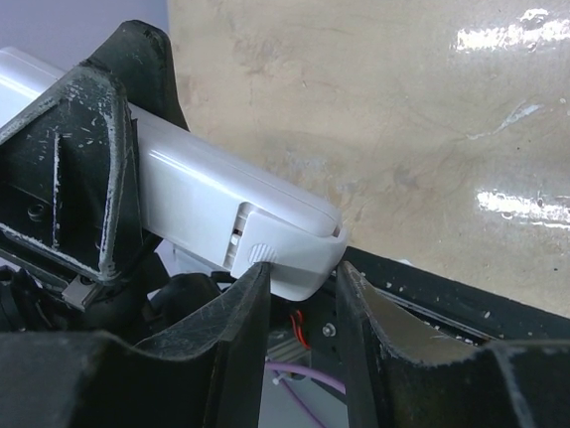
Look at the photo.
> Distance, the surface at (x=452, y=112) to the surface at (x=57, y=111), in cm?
roughly 23.2 cm
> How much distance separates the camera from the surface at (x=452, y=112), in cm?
roughly 25.9 cm
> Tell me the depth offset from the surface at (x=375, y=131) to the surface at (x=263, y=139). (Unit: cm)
roughly 11.8 cm
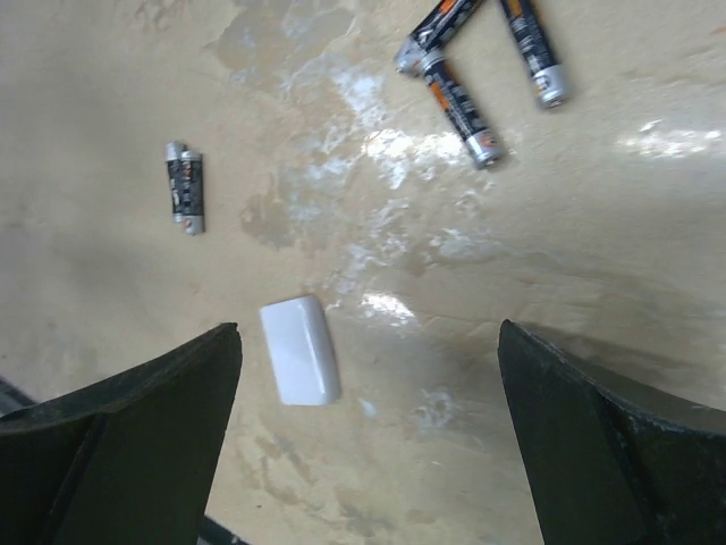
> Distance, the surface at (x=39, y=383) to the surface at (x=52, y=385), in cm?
roughly 2.9 cm
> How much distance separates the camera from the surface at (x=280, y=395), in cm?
roughly 21.4 cm
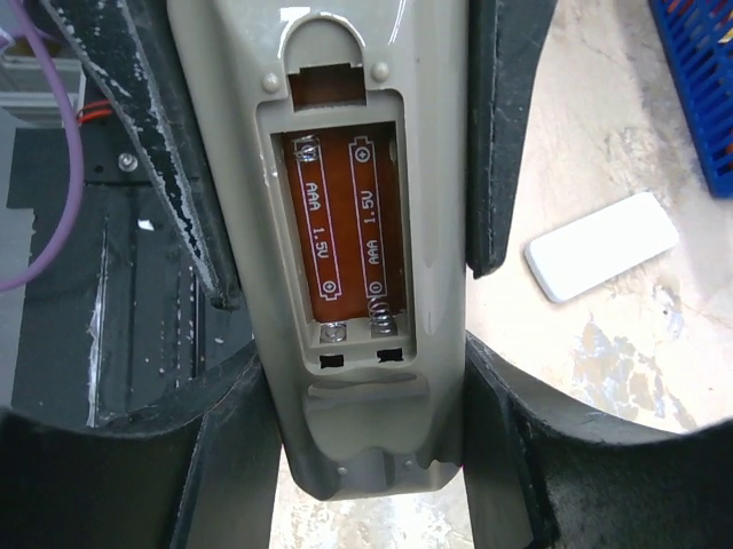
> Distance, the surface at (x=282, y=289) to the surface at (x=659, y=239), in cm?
roughly 38.2 cm
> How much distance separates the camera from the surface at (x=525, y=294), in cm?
roughly 36.1 cm
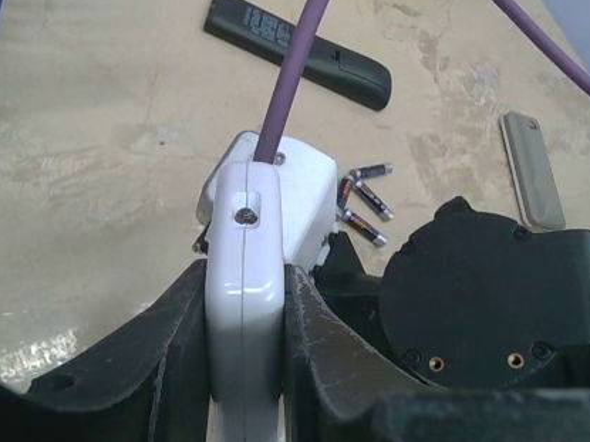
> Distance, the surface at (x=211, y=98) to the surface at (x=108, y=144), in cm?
roughly 9.5 cm
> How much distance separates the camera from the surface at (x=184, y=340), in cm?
roughly 9.5 cm
